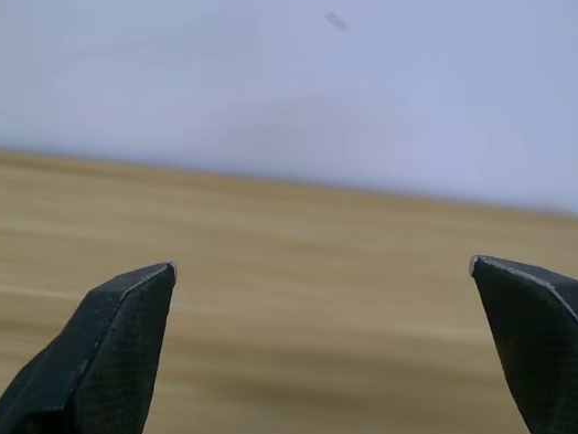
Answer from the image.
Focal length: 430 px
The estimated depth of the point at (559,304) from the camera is 7.0 centimeters.
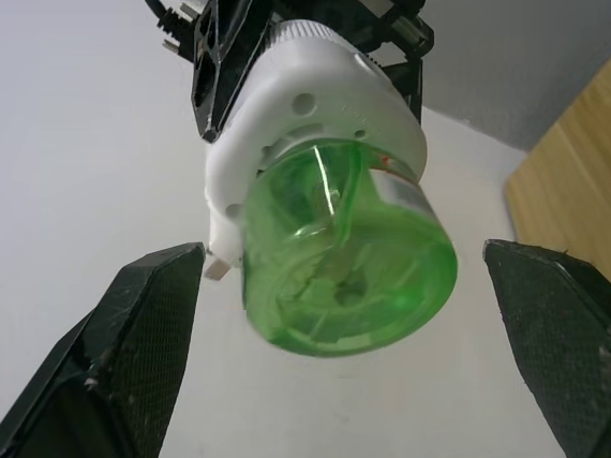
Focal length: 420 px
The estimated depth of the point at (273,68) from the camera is 10.1 centimeters.
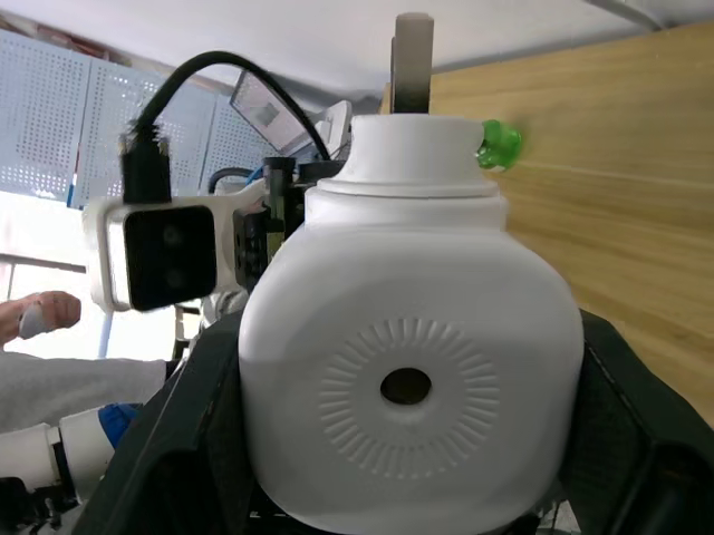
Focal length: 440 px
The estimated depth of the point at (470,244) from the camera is 6.7 centimeters.
